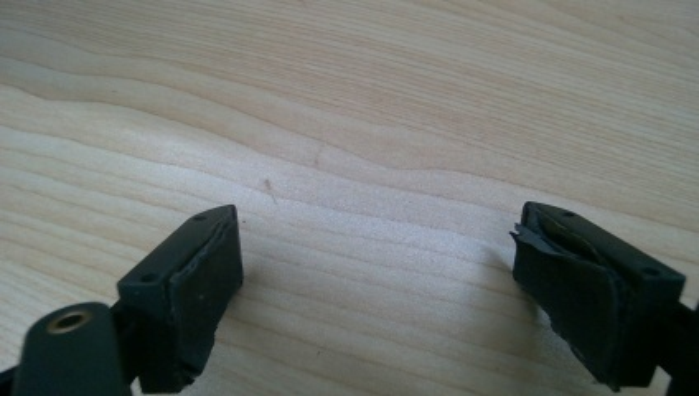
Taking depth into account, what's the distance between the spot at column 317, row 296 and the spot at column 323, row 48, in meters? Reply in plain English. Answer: Going straight from the spot at column 317, row 296 to the spot at column 323, row 48 covers 0.10 meters.
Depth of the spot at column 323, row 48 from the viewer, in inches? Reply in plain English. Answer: The range from the camera to the spot at column 323, row 48 is 6 inches.
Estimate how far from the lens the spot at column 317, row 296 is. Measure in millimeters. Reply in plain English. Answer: From the lens, the spot at column 317, row 296 is about 100 millimeters away.
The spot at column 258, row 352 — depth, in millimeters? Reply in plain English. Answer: Looking through the camera, the spot at column 258, row 352 is about 93 millimeters away.
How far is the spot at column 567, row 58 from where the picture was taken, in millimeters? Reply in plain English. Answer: Along the camera's viewing axis, the spot at column 567, row 58 is 147 millimeters out.
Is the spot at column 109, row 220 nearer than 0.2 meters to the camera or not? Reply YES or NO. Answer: YES
